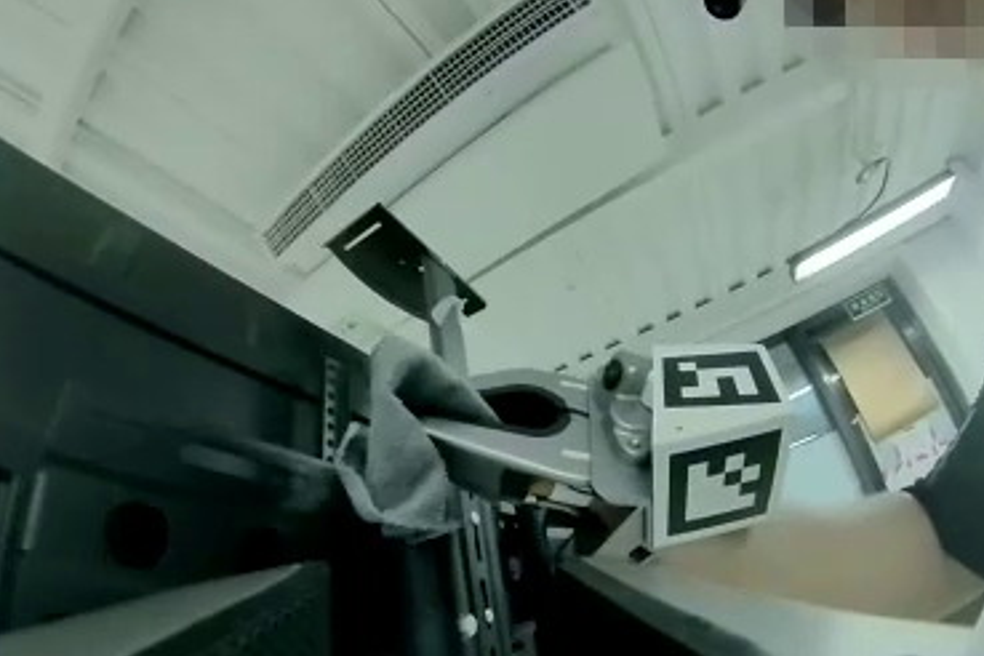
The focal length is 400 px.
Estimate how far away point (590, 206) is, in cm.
160.7
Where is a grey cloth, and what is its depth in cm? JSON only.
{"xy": [390, 470], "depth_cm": 18.1}
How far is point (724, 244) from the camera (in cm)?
216.0
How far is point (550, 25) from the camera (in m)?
0.892
